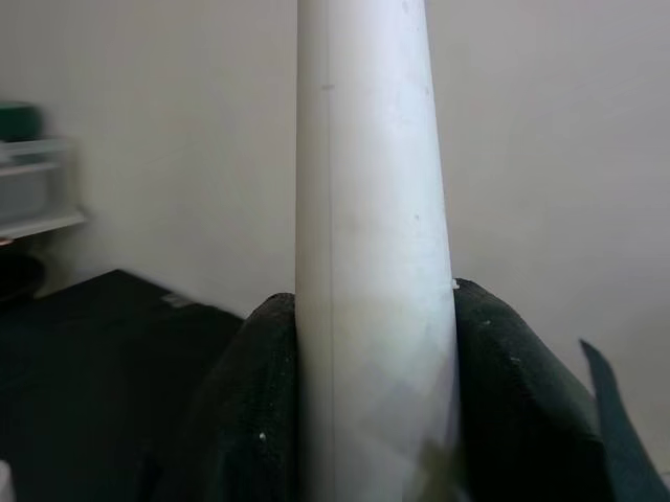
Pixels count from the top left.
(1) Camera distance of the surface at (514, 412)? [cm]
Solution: 6.2 cm
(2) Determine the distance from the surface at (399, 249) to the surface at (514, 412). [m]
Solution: 0.031 m
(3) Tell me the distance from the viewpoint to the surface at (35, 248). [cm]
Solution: 78.6 cm
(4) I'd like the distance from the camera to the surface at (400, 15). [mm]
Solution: 82 mm
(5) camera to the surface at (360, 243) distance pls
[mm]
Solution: 75 mm
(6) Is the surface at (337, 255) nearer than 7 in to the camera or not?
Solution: yep
